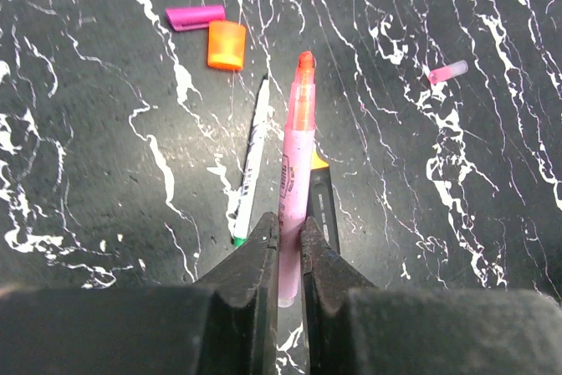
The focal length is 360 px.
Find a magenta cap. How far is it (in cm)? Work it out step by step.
Position in the image: (196, 17)
Opposite edges: (168, 20), (225, 16)
Apparent span = √((225 − 168)² + (20 − 16)²) = 57 px
Actual span ≈ 4.1 cm
Depth = focal length × actual span ÷ apparent span = 360 × 4.1 ÷ 57 = 25.9 cm
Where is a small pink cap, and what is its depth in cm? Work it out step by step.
Position in the image: (447, 73)
Opposite edges: (428, 79), (468, 65)
Apparent span = √((468 − 428)² + (79 − 65)²) = 42 px
Actual span ≈ 4.2 cm
Depth = focal length × actual span ÷ apparent span = 360 × 4.2 ÷ 42 = 36.0 cm
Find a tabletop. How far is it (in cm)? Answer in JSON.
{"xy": [74, 183], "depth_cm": 24.0}
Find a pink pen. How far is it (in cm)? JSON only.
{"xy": [294, 161], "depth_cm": 12.9}
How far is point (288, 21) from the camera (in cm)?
29.6
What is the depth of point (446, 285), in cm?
33.6
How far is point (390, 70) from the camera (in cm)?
32.6
